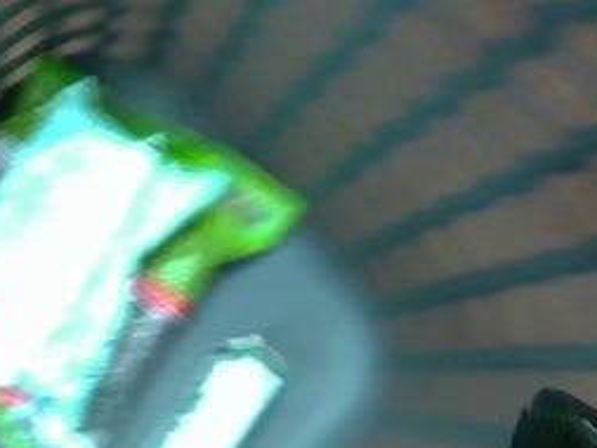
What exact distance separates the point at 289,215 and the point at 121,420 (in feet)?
0.41

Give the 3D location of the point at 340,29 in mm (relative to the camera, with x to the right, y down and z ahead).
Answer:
(14, -69, 274)

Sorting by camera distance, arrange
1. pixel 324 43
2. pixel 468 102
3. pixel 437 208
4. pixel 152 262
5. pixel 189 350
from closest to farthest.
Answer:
1. pixel 468 102
2. pixel 324 43
3. pixel 437 208
4. pixel 152 262
5. pixel 189 350

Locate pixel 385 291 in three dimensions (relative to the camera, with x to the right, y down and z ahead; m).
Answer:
(0.038, 0.030, 0.370)

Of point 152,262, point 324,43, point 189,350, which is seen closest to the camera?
point 324,43

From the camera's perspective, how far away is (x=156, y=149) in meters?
0.33

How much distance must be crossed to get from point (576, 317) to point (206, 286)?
0.16m

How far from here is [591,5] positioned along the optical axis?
20.5 centimetres

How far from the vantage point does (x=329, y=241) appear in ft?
1.23

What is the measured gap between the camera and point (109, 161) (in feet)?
1.03

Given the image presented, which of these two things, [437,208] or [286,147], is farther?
[286,147]

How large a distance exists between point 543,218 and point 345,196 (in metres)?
0.09

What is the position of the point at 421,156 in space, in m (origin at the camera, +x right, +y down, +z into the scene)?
(0.043, -0.025, 0.292)

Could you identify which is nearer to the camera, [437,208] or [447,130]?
[447,130]

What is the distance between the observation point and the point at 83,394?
1.022 ft

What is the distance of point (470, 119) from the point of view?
0.861 ft

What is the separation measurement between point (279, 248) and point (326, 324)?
0.04 m

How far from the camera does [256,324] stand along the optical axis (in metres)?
0.38

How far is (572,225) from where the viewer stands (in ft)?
0.86

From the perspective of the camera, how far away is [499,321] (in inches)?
12.70

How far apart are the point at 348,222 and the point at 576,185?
4.68 inches

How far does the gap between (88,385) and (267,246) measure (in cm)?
11.3

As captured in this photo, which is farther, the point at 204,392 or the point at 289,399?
the point at 289,399
